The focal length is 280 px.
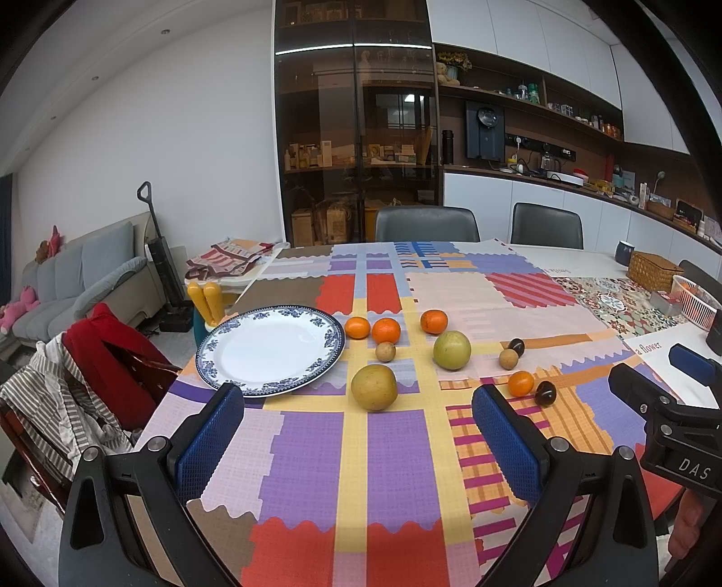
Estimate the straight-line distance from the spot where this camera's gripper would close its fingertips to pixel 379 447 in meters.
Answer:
0.15

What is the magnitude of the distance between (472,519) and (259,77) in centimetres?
208.5

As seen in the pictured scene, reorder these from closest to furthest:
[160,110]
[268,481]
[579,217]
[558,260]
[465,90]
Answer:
[268,481] < [558,260] < [579,217] < [465,90] < [160,110]

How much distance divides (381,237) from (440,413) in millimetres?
696

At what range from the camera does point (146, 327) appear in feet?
5.78

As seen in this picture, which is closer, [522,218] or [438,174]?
[522,218]

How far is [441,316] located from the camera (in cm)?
38.8

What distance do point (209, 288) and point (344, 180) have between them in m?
0.88

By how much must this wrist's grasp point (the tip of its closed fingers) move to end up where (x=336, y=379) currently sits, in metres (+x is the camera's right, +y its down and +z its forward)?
(-0.026, 0.052, 0.198)

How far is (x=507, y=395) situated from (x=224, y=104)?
6.694 feet

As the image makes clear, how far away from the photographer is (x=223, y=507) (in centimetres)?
17.6

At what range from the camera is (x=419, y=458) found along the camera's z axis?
0.23m

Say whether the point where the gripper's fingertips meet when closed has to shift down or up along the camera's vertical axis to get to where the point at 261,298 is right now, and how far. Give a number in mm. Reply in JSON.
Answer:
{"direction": "up", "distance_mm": 53}

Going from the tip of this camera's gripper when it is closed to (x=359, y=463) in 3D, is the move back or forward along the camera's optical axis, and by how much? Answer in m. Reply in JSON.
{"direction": "forward", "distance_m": 0.095}

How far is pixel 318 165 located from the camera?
133.3 centimetres

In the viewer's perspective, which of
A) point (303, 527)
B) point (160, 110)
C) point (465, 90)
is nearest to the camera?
point (303, 527)

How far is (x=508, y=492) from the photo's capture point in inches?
7.03

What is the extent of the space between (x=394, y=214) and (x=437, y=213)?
0.489 ft

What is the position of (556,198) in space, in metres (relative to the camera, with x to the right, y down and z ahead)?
(1.126, -0.614, 1.188)

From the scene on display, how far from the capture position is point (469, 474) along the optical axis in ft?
0.67

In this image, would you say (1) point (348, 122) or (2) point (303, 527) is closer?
(2) point (303, 527)

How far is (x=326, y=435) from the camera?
256 mm

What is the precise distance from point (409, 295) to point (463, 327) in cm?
13.7

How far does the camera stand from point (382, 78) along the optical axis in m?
1.08

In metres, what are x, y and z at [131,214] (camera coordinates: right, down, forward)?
(-1.822, -0.745, 1.587)

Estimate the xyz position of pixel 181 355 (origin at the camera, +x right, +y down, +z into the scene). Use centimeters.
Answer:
(-113.2, 31.0, 150.6)
